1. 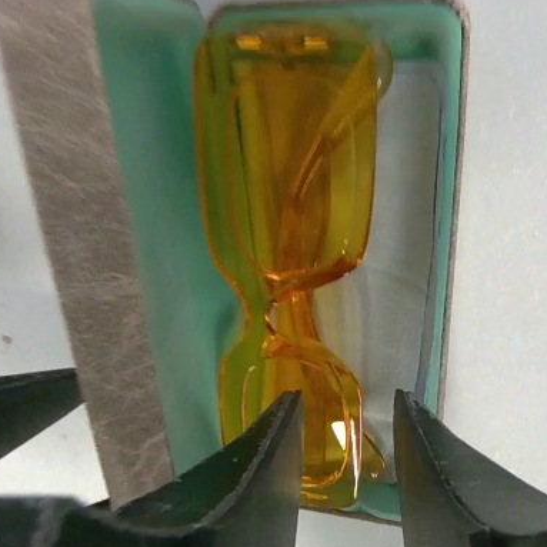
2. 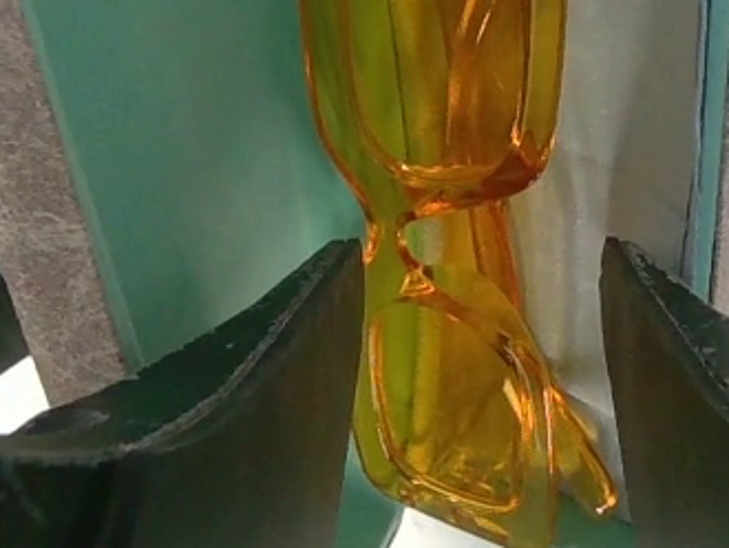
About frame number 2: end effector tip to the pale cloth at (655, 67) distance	4.3 cm.
